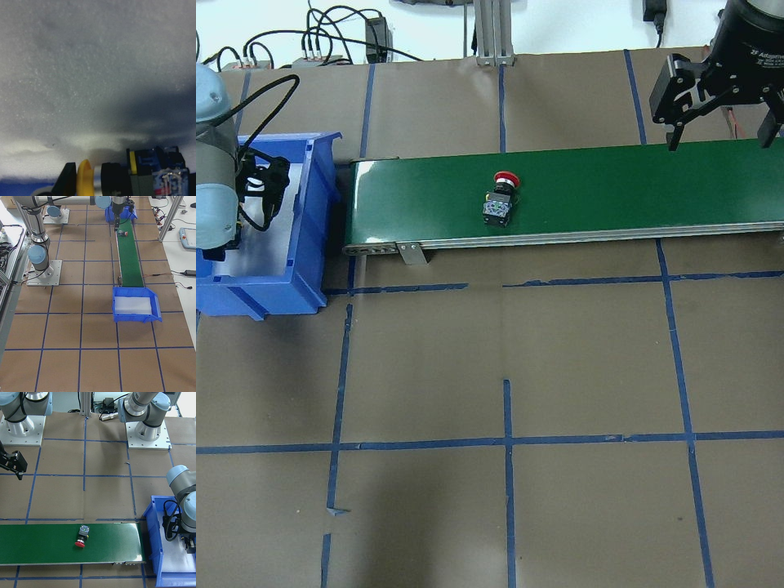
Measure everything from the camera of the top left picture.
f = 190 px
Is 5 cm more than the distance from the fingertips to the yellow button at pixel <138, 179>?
Yes
